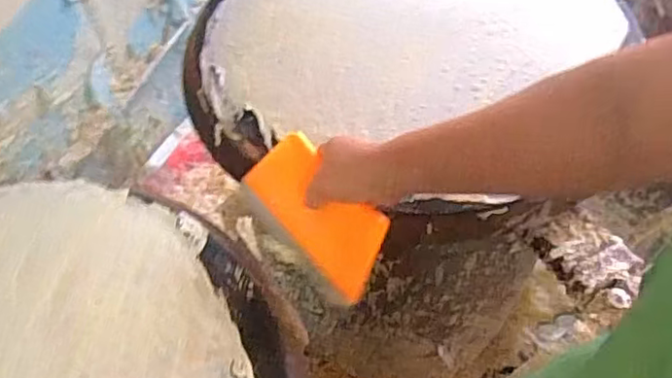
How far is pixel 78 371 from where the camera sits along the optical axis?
61.6cm

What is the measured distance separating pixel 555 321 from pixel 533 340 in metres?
0.071

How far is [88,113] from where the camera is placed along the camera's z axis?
4.491 ft

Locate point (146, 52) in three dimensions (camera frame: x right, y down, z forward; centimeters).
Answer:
(-46.2, -33.1, 152.9)

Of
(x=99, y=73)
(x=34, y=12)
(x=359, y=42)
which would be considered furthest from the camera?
(x=99, y=73)

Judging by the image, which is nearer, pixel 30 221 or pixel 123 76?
pixel 30 221

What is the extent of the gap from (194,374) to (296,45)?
49.2cm

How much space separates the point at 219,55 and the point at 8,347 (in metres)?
0.475

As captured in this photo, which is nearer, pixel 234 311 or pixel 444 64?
pixel 234 311

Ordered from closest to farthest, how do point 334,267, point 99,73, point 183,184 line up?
point 334,267
point 99,73
point 183,184

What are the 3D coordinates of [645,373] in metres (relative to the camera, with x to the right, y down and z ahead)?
(0.125, 0.075, 0.252)

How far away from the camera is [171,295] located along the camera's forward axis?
677 millimetres

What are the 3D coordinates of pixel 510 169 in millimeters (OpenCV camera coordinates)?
(134, -15, 486)

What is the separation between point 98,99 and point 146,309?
0.870m

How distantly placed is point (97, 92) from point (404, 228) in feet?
3.036

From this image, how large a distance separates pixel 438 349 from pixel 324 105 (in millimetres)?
590

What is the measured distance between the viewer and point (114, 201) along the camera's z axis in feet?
2.471

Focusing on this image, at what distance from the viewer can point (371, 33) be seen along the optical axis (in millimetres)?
891

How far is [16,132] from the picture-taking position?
118.3 centimetres

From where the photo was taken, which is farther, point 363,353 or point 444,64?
point 363,353

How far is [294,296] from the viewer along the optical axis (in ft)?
3.742

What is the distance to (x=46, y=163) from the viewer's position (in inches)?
50.07

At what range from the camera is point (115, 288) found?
67.9 centimetres
